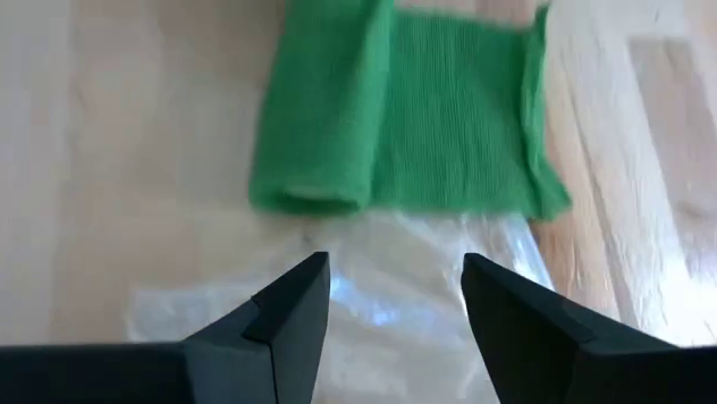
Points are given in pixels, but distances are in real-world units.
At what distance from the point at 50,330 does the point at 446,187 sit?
6.03 inches

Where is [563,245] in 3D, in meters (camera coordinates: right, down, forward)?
(0.092, 0.020, 0.163)

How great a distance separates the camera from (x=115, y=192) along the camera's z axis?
0.445 ft

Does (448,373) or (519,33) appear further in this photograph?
(519,33)

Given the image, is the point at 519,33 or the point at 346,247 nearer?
the point at 346,247

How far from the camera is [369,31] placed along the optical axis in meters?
0.160

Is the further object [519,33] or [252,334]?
[519,33]

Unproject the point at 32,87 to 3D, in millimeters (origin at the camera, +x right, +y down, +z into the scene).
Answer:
(-122, -43, 138)

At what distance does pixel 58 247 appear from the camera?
0.129m

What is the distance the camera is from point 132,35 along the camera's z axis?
0.149 m

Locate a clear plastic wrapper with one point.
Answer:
(369, 305)

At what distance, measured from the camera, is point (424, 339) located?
5.66 inches

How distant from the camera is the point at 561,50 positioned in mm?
187

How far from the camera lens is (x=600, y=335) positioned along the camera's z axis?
0.059 meters

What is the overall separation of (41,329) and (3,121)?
0.249ft

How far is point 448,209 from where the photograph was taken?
0.514 ft

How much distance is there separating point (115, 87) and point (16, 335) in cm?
9.3

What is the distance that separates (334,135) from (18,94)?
0.117 m
